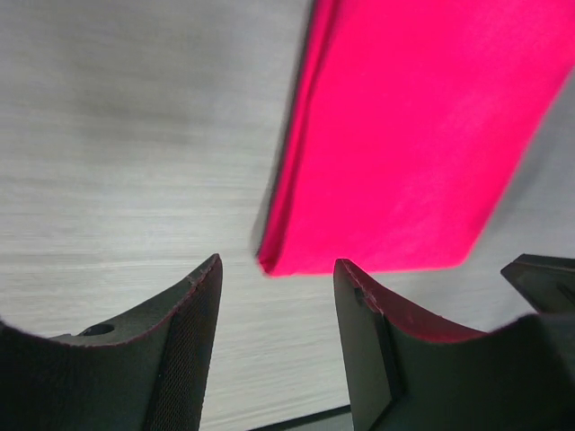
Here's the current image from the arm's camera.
By my estimate, point <121, 143> is 18.1 centimeters from the camera.
Straight-line distance, point <550, 116> to point <135, 239>: 34.8 centimeters.
Seen from the camera, point <298, 136> lies at a depth of 21.4 centimeters.
The straight-line distance between point <298, 136> and point <490, 126> is 16.4 centimeters.
Ranking point <519, 39> and point <550, 116> by depth, the farther comes out as point <550, 116>.
From where the picture was taken, point <135, 239> is about 21.1 centimeters away.
The camera is separated from point <282, 58> by 19.1 centimeters.
